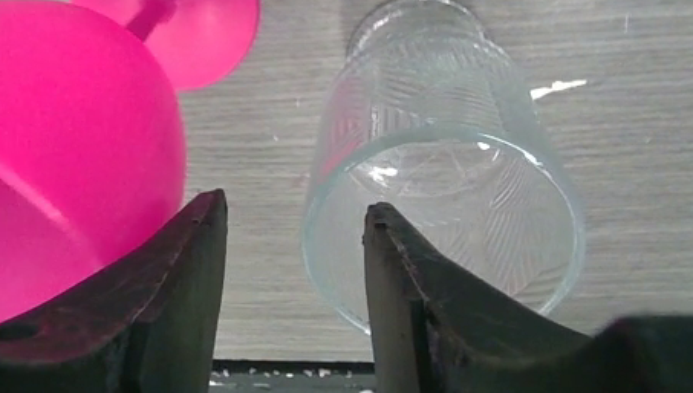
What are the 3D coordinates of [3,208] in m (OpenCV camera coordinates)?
(-0.092, 0.003, 0.173)

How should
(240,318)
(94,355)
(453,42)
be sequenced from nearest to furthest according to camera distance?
(94,355) < (453,42) < (240,318)

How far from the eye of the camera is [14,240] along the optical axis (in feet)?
0.560

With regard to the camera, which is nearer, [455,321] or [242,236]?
[455,321]

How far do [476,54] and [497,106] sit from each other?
0.033 meters

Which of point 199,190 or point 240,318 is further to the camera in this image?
point 240,318

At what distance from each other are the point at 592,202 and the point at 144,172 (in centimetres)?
21.7

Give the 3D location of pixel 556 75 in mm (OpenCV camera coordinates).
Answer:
(80, -47, 255)

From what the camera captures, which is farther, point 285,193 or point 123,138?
point 285,193

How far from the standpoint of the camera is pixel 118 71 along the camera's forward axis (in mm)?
129

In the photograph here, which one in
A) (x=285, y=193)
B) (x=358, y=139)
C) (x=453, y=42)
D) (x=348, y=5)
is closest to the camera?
(x=358, y=139)

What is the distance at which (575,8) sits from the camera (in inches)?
9.44

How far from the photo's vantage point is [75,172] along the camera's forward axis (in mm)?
104

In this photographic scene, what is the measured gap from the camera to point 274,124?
27.4 centimetres

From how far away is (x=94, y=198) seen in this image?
106 mm

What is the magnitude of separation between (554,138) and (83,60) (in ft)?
0.654

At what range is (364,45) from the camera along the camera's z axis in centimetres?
23.7

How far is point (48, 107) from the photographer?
0.107 metres

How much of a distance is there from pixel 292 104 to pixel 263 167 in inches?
1.34

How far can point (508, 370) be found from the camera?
4.9 centimetres

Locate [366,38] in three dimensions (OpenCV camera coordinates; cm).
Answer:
(0.7, -5.9, 24.5)

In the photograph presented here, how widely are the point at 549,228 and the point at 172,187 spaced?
0.092 m

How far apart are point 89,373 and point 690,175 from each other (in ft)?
0.901
